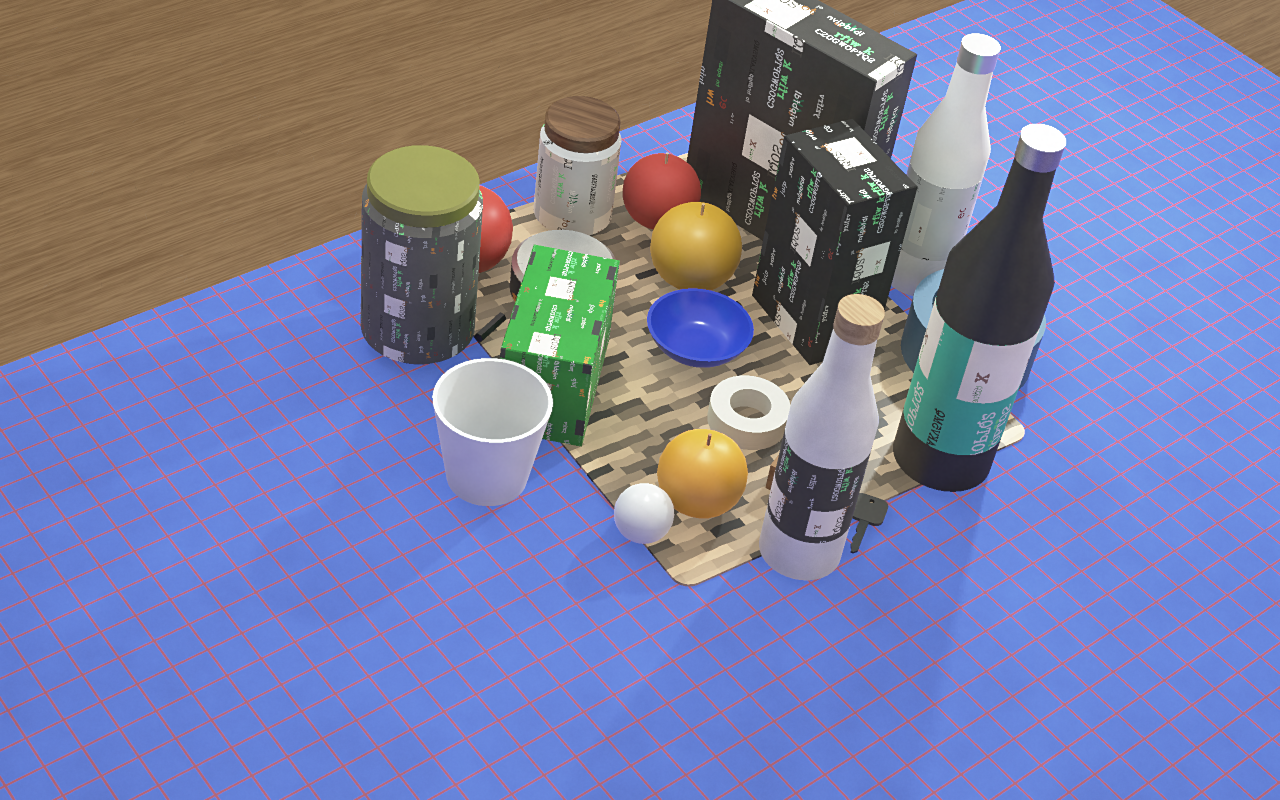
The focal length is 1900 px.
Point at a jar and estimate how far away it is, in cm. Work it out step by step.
Position in the image: (577, 165)
Edges: (569, 229), (586, 96)
Size in pixels = √((586 − 569)² + (229 − 96)²) = 134 px
True size ≈ 11.0 cm
Depth = focal length × true size ÷ size in pixels = 1900 × 11.0 ÷ 134 = 156.0 cm
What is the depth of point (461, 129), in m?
3.125
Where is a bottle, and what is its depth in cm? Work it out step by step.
Position in the image: (982, 328)
Edges: (938, 289), (1040, 324)
Size in pixels = √((1040 − 938)² + (324 − 289)²) = 108 px
True size ≈ 7.4 cm
Depth = focal length × true size ÷ size in pixels = 1900 × 7.4 ÷ 108 = 130.2 cm
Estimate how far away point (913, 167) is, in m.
1.518
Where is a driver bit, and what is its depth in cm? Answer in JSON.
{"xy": [490, 327], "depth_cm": 148.6}
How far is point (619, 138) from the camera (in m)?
1.549
